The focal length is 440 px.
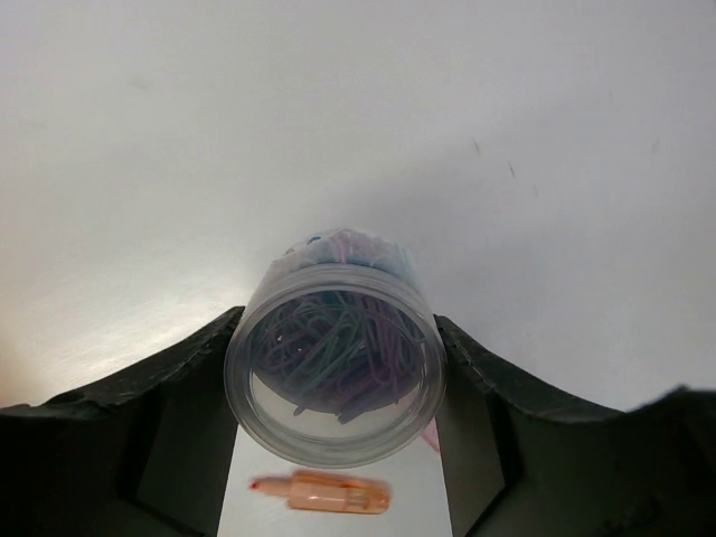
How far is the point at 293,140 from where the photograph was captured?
14.14 inches

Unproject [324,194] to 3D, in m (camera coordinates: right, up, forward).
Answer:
(-0.027, 0.065, 0.363)

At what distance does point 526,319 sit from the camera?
392 mm

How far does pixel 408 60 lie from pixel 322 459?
34.8 centimetres

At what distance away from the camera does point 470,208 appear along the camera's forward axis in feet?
1.26

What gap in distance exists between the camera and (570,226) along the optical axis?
399 mm

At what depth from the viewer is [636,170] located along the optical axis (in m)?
0.41

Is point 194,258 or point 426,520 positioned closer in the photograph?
point 194,258

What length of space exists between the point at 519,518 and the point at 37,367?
0.37 metres

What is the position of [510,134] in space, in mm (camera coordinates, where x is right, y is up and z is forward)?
(136, 122, 389)

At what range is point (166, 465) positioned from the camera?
0.08m

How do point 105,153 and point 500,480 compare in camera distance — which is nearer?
point 500,480

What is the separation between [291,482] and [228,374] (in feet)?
0.90

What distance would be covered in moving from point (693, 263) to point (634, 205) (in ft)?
0.28

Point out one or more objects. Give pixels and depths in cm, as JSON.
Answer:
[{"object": "jar", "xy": [335, 376], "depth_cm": 12.2}]

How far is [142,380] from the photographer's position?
3.36 inches

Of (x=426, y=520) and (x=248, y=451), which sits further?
(x=426, y=520)

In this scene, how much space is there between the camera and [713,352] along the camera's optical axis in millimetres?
425
